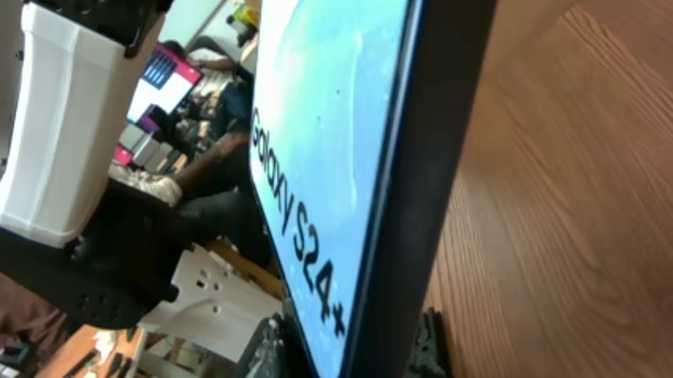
The estimated distance from the surface at <241, 325> to the surface at <612, 332> is 344mm.
Comparing the surface at <155, 111> with the surface at <241, 325>, the object at greater depth is the surface at <155, 111>.
Of the surface at <192, 339> and the surface at <605, 21>, the one in front from the camera's view is the surface at <192, 339>.
Of the surface at <637, 302> and the surface at <81, 86>, the camera is closer to the surface at <81, 86>.
